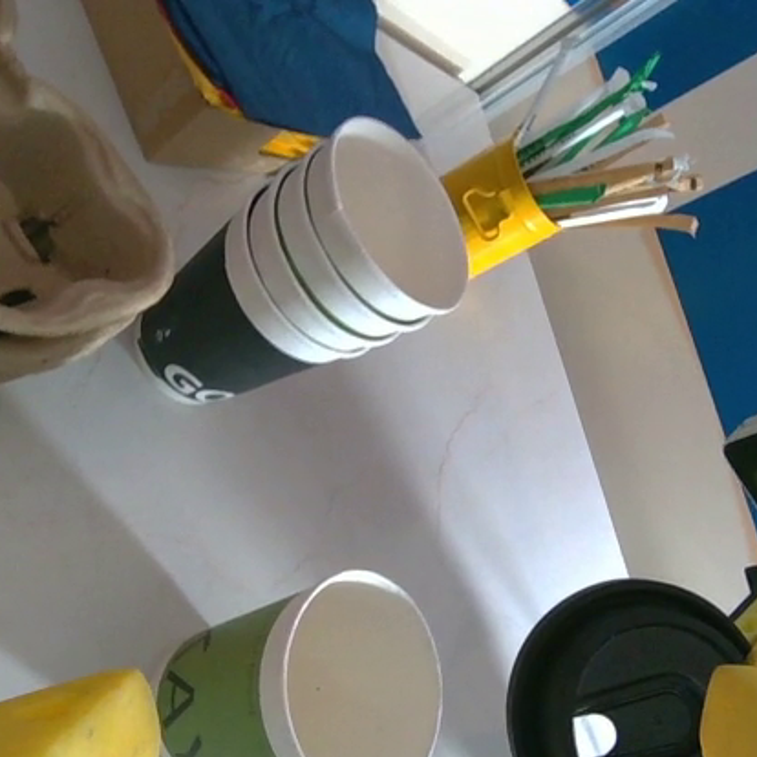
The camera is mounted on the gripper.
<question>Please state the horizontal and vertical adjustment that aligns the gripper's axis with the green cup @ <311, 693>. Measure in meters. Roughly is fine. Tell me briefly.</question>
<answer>The gripper should go 0.04 m left and 0.13 m down.</answer>
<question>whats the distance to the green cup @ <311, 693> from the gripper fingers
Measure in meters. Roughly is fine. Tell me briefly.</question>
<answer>The green cup @ <311, 693> lies roughly 0.20 m from the fingertips.</answer>
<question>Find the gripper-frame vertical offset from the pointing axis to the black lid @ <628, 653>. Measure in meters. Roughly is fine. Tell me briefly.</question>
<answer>You'd move 0.09 m down.</answer>
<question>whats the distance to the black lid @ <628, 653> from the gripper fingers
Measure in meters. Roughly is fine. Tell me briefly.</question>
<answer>The black lid @ <628, 653> lies roughly 0.15 m from the fingertips.</answer>
